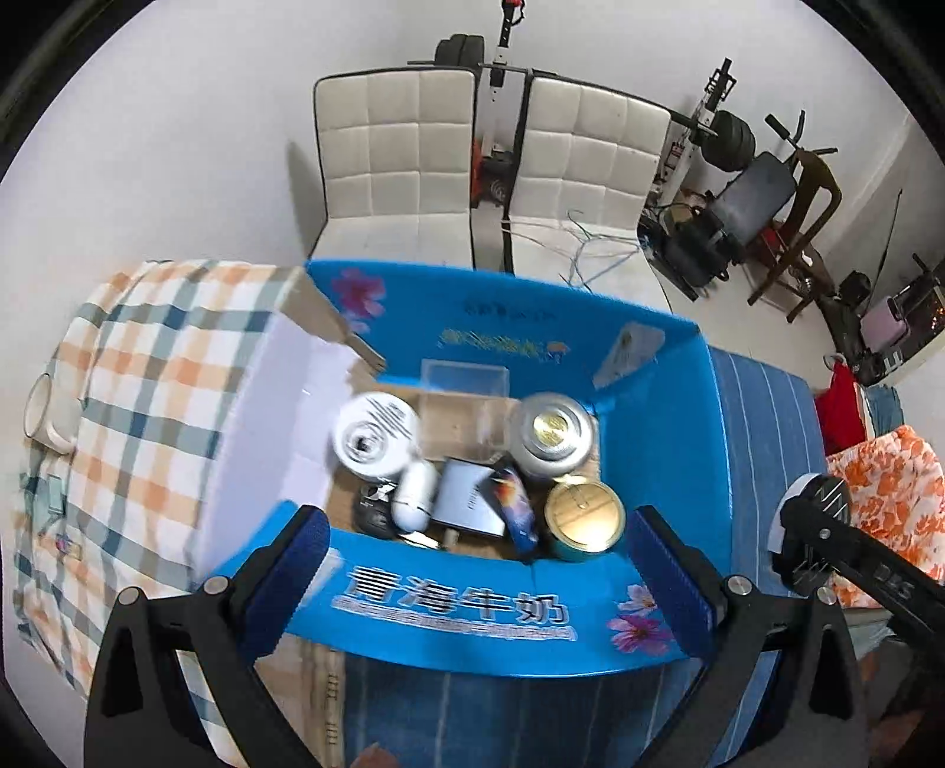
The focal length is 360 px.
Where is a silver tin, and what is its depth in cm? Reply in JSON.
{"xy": [553, 435], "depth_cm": 26.6}
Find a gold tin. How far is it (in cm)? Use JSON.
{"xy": [585, 520], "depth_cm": 25.7}
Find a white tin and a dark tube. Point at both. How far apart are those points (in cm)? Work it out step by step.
White tin: at (377, 436), depth ~ 27.1 cm
Dark tube: at (514, 508), depth ~ 25.9 cm
Difference in the image plane ~ 11.7 cm
Depth difference = 27.1 - 25.9 = 1.2 cm
Straight-line distance = sqrt(difference in the image plane**2 + depth difference**2) = sqrt(11.7**2 + 1.2**2) = 11.8 cm
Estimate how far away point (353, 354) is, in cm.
31.1
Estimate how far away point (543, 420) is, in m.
0.271
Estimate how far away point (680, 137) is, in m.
1.251
